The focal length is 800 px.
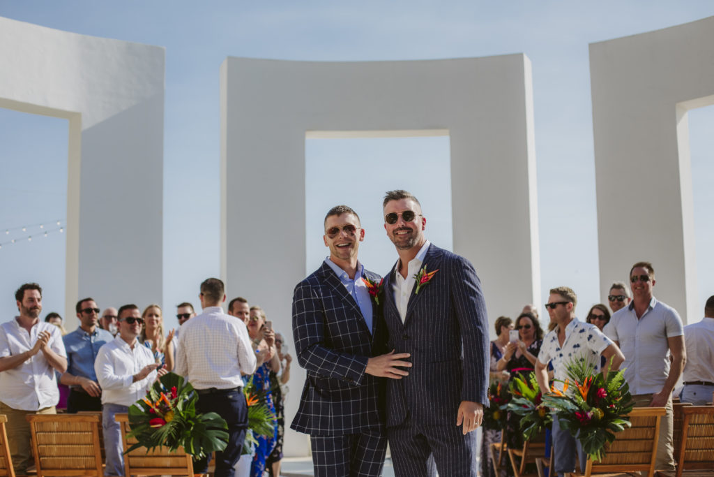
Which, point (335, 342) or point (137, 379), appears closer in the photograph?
point (335, 342)

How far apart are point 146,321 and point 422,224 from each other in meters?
4.89

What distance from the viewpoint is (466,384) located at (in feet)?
10.7

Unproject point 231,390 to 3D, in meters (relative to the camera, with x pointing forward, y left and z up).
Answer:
(5.87, 0.92, -1.11)

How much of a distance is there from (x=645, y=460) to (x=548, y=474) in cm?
138

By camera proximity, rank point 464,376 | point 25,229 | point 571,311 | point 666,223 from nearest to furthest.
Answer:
1. point 464,376
2. point 571,311
3. point 666,223
4. point 25,229

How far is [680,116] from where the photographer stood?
9.30m

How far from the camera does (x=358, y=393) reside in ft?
11.5

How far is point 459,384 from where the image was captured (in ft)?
11.1

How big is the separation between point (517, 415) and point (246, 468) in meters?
2.35

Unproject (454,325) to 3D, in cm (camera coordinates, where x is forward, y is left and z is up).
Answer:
(340, -42, -37)

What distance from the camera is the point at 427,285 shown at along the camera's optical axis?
342 centimetres

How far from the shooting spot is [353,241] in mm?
3693

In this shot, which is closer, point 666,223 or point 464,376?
point 464,376

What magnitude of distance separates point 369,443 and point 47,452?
2.92 metres

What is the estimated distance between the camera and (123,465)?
20.4ft

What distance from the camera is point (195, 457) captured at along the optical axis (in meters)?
5.34

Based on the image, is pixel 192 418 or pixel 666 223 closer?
pixel 192 418

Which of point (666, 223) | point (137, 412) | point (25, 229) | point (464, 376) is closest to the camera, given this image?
point (464, 376)

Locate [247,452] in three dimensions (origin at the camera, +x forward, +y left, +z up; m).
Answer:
(6.04, 0.83, -1.61)

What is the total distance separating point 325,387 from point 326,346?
0.19 meters

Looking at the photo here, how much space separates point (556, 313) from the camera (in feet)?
20.5

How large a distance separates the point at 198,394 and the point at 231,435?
468mm
